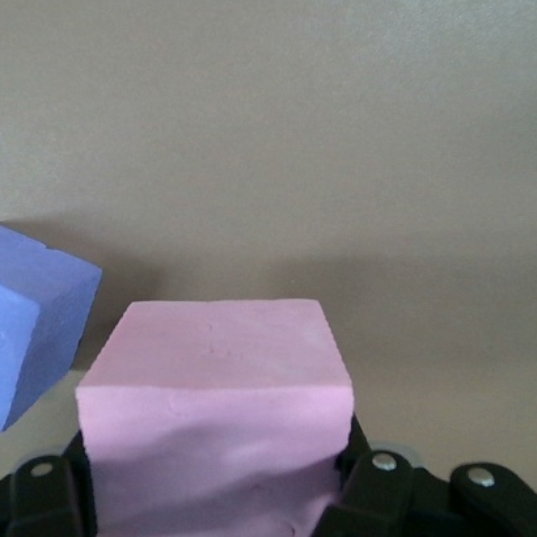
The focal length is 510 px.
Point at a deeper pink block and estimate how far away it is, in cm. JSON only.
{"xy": [218, 402], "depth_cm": 11.2}
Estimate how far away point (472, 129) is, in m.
0.224
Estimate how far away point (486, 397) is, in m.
0.243
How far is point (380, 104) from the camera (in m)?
0.226
